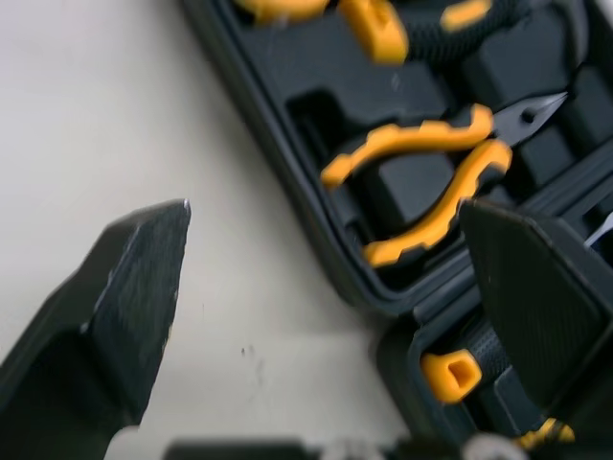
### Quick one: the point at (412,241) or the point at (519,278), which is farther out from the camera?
the point at (412,241)

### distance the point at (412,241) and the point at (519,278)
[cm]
7 centimetres

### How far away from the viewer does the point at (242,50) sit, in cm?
14 centimetres

